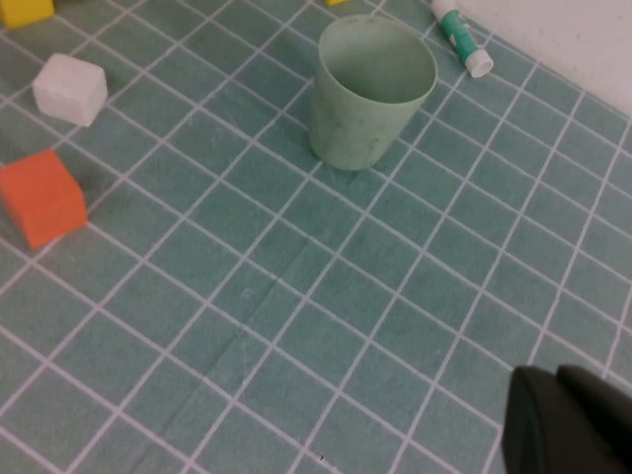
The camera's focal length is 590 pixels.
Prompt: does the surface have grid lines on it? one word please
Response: yes

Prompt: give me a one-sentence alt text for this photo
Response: a pale green cup, some colorful blocks and a small tube sit on a green surface with a pale grid.

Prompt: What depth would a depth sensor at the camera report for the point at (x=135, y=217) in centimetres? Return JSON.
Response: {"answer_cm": 38.9}

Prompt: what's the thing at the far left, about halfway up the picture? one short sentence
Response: it's an orange-red block.

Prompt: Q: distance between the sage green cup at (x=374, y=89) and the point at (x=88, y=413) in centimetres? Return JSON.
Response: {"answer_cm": 29.0}

